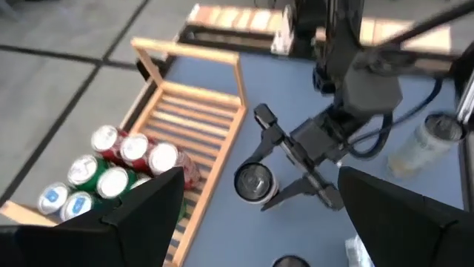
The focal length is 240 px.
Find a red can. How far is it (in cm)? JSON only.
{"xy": [109, 136], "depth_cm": 45.8}
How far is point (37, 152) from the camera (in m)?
1.654
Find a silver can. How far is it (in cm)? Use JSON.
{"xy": [55, 193], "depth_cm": 40.0}
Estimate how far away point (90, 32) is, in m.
2.304
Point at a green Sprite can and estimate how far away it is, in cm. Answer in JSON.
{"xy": [117, 179], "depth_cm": 40.8}
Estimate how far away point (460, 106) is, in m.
0.506
